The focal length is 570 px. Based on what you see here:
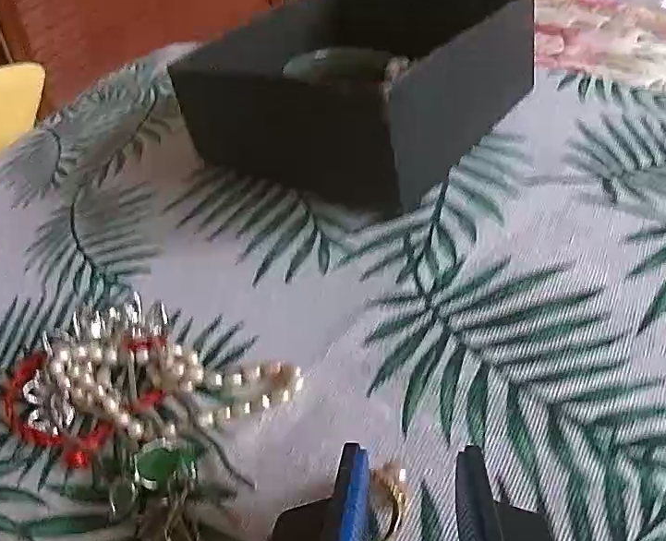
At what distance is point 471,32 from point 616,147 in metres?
0.085

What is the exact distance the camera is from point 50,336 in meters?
0.216

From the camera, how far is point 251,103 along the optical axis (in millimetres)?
226

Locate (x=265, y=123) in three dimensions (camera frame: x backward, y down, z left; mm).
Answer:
(-229, -61, 29)

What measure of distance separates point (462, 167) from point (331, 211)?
2.33 inches

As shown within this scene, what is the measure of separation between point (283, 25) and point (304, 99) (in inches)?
4.55

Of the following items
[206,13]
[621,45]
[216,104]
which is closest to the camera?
[216,104]

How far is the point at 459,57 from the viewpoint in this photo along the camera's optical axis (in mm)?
206

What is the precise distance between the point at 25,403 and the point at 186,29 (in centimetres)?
113.0

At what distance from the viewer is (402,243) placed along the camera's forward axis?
208 mm

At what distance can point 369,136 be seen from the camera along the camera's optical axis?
19.6 centimetres

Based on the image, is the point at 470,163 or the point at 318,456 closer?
the point at 318,456

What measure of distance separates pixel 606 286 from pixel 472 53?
0.107 metres

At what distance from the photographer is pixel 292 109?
21.2cm

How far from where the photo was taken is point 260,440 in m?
0.158

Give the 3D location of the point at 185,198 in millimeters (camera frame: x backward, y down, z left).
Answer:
(-266, -35, 71)

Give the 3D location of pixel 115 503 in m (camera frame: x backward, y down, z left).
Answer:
(-0.152, 0.067, 0.067)

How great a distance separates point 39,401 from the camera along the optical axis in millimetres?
172

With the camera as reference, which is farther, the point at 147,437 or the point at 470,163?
the point at 470,163

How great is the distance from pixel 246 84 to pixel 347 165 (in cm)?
5.4

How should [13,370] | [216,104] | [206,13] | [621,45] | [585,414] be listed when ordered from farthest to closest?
[206,13], [621,45], [216,104], [13,370], [585,414]

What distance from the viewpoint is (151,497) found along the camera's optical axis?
151mm

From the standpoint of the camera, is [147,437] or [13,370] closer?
[147,437]
